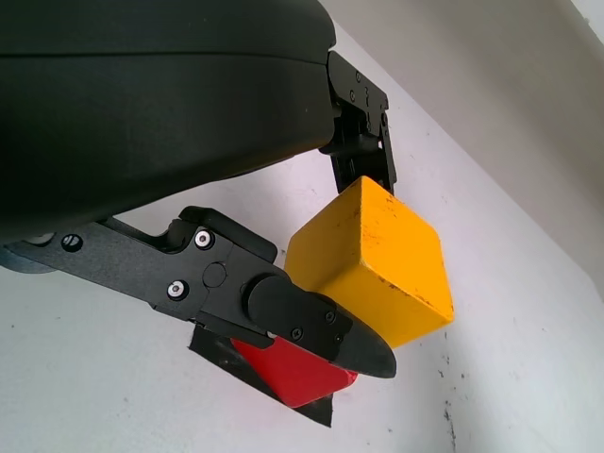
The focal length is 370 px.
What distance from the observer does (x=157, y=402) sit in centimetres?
15.1

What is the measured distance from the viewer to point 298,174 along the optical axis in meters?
0.285

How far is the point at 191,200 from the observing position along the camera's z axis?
207mm

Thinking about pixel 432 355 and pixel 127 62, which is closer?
pixel 127 62

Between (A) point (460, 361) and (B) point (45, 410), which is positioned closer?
(B) point (45, 410)

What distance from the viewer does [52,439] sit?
125 mm

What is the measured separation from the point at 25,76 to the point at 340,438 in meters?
0.218

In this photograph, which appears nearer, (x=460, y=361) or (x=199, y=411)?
(x=199, y=411)

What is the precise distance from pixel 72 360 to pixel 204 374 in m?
0.055

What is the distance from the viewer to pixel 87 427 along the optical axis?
0.132 metres

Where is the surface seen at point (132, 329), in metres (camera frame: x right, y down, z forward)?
(-0.072, 0.046, 0.158)

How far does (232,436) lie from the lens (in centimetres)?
16.4

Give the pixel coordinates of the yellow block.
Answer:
(373, 260)

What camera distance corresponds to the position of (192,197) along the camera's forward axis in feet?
0.681

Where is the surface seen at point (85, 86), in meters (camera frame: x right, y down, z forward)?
(-0.028, -0.018, 0.048)

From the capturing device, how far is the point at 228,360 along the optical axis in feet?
0.590

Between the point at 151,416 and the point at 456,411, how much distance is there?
0.801 ft
